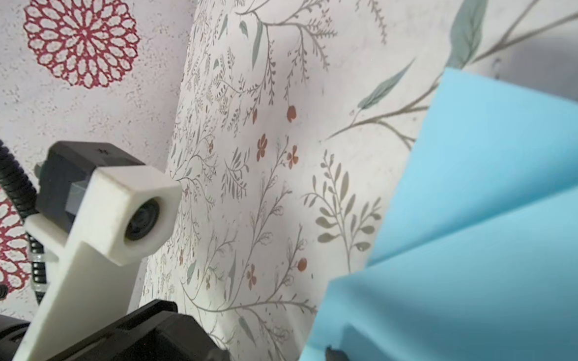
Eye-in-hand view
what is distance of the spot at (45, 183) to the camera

Maybe 12.0 cm.

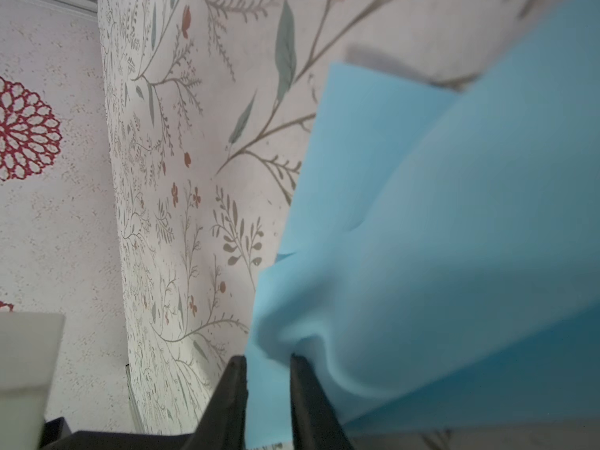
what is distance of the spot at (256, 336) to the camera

Maybe 10.7 cm.

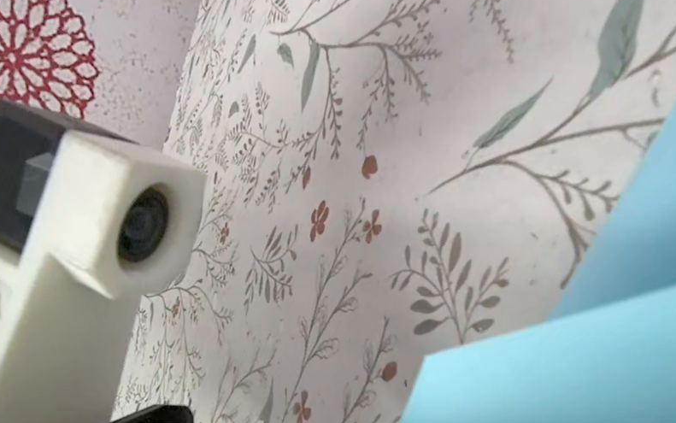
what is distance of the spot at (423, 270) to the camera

Maybe 18.8 cm.

